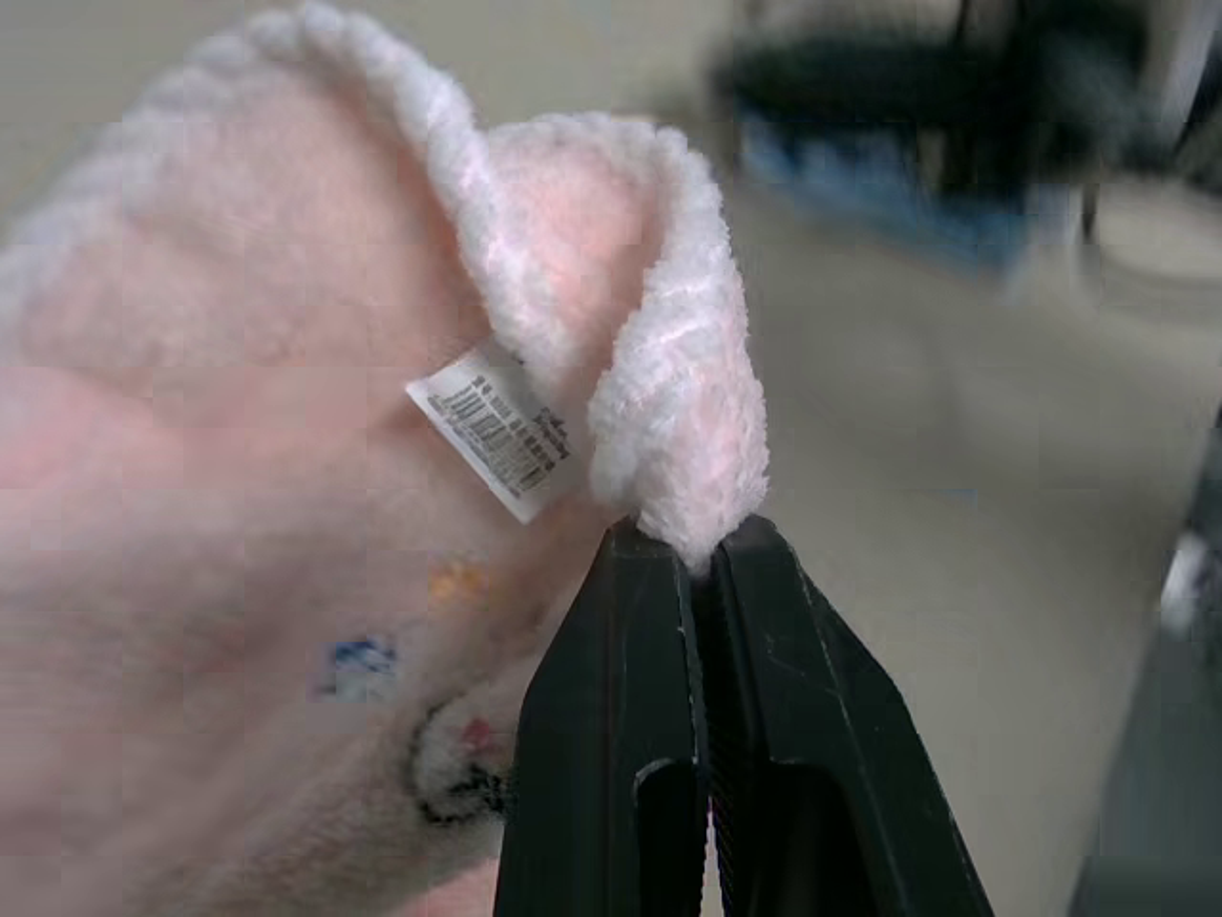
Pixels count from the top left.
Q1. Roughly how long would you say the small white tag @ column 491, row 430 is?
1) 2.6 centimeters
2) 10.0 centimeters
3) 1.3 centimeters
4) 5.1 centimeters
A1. 1

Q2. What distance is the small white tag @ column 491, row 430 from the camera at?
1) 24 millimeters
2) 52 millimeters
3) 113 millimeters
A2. 3

